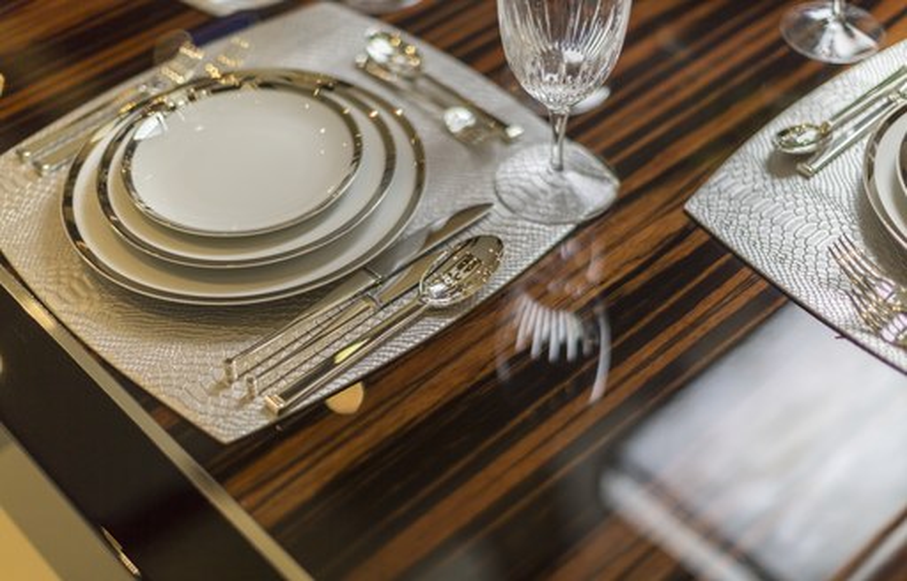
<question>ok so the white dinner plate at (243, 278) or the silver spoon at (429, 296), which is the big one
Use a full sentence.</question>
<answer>Size-wise, of the white dinner plate at (243, 278) and the silver spoon at (429, 296), the bigger one is the white dinner plate.</answer>
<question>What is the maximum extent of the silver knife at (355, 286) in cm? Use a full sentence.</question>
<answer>At its longest, the silver knife at (355, 286) measures roughly 22.5 cm.</answer>
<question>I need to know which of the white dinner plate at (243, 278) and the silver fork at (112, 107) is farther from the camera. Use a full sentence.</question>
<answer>Checking the white dinner plate at (243, 278) against the silver fork at (112, 107), the farther from the camera turns out to be the silver fork.</answer>
